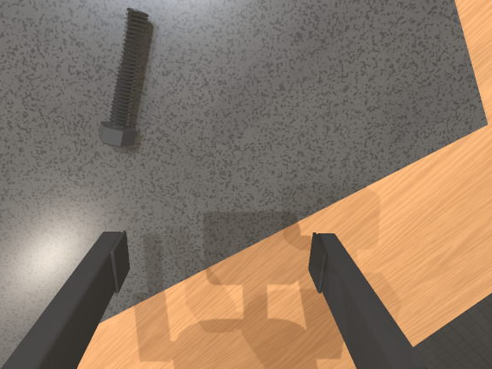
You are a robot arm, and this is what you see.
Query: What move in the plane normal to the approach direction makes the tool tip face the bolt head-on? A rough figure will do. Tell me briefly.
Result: The offset is 53 mm left and 79 mm up.
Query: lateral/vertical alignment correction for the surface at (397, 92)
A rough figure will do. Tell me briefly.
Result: 114 mm right and 73 mm up.
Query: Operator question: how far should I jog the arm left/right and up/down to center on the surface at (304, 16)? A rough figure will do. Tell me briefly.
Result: 50 mm right and 116 mm up.
